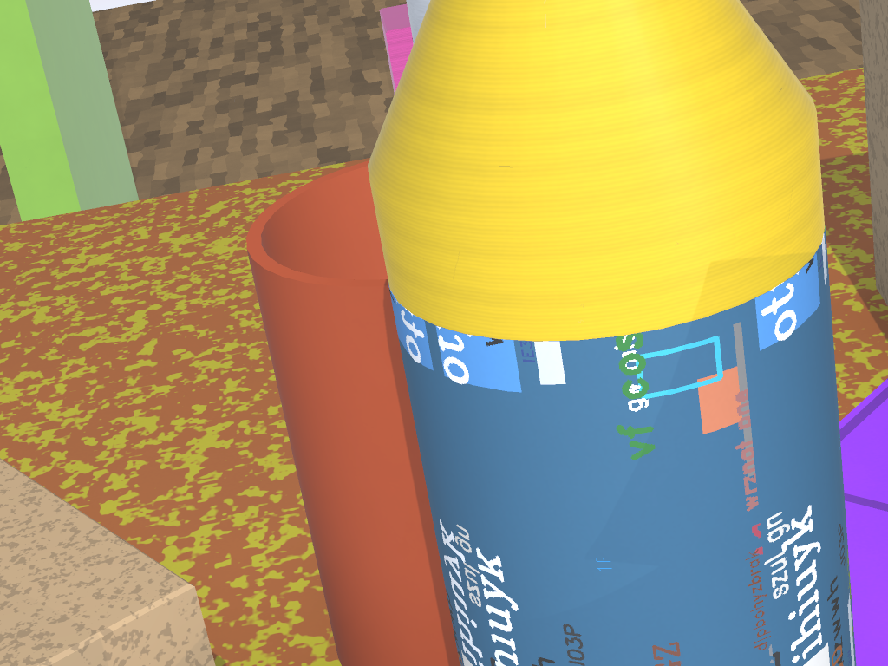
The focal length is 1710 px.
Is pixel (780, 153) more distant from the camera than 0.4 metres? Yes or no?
no

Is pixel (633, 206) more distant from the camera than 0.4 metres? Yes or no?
no

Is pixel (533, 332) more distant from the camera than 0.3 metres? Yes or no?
no

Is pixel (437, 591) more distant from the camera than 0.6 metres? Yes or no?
no

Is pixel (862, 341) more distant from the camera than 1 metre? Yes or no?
no

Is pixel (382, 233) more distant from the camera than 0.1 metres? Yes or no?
yes

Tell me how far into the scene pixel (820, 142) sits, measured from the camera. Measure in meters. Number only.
0.620

